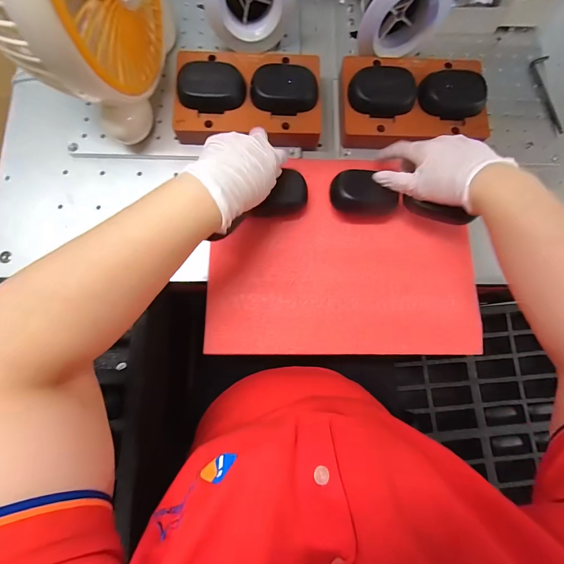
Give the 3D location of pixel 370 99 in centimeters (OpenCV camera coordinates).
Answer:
(11.4, -23.7, 37.7)

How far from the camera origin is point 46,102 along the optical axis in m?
0.392

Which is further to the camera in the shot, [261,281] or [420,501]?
[261,281]

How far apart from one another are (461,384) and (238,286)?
0.560 meters

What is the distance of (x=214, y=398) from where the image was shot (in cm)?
46.1

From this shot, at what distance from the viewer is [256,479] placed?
0.191 m

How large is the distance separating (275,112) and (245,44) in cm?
13.6

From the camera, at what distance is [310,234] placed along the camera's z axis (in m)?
0.384

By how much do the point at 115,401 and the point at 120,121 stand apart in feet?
1.079

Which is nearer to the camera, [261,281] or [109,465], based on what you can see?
[109,465]

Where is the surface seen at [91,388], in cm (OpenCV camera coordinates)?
(-14.2, 8.0, 21.7)

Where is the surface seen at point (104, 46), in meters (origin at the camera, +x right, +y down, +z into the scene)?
(-0.178, -0.237, 0.293)

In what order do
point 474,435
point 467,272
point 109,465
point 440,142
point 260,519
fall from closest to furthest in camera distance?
point 260,519
point 109,465
point 440,142
point 467,272
point 474,435

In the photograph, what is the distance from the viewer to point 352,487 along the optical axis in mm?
196

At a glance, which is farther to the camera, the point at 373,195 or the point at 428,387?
the point at 428,387

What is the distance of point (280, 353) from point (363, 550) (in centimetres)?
19.7

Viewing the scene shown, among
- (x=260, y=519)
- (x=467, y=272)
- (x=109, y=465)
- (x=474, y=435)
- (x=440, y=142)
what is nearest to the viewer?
(x=260, y=519)

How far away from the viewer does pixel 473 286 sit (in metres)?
0.375

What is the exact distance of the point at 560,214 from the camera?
0.789 feet

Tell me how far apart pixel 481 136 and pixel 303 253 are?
0.283 m

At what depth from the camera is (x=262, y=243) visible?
1.253 feet

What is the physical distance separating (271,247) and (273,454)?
0.242m

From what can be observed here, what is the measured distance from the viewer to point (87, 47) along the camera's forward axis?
10.84 inches
